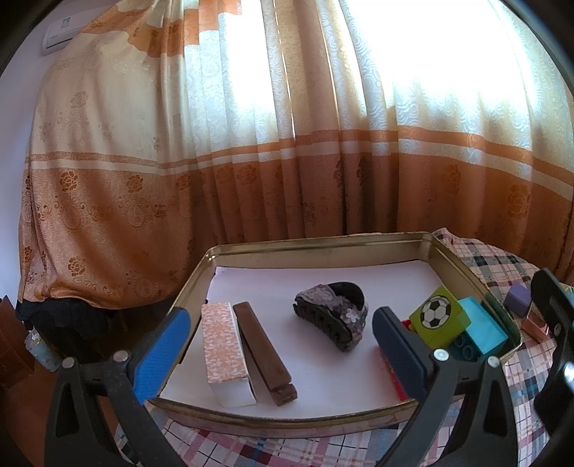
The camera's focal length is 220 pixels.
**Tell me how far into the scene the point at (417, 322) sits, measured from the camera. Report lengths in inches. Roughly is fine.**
5 in

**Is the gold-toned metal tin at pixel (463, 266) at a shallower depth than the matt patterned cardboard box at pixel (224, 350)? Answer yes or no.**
no

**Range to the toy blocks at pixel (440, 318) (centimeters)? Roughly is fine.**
12 cm

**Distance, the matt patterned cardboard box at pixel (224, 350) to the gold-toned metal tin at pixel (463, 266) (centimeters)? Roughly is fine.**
24 cm

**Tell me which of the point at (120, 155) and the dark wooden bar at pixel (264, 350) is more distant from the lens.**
the point at (120, 155)

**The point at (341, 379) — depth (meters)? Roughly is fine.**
0.14 m

